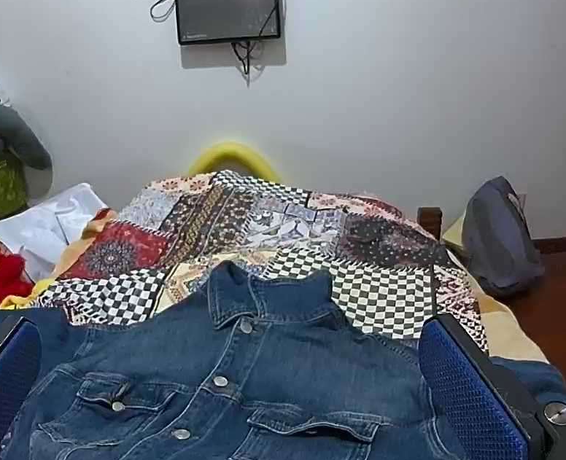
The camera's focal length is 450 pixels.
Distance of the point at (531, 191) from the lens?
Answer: Approximately 1.83 metres
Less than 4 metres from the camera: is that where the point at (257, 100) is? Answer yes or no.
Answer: Yes
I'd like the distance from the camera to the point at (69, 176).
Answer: Approximately 1.92 metres
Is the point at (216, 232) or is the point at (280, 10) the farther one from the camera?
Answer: The point at (280, 10)
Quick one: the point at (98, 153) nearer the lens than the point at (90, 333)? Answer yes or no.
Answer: No
